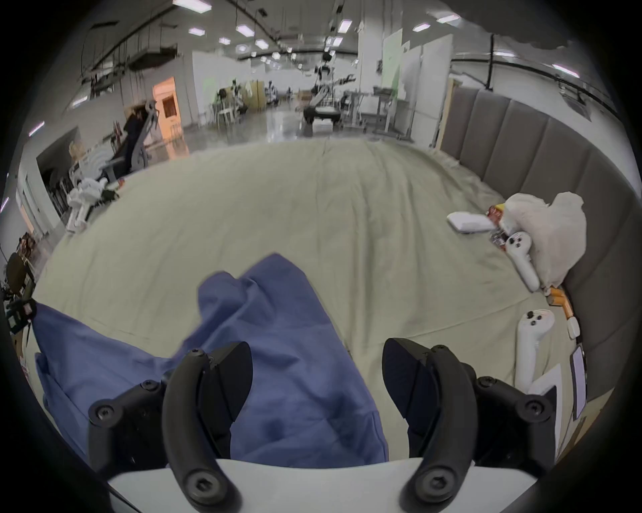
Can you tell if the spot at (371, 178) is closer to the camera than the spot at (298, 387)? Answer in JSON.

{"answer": false}

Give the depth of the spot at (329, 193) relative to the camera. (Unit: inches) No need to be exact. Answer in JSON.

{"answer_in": 14}

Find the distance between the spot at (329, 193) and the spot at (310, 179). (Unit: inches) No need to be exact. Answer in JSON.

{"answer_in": 3}

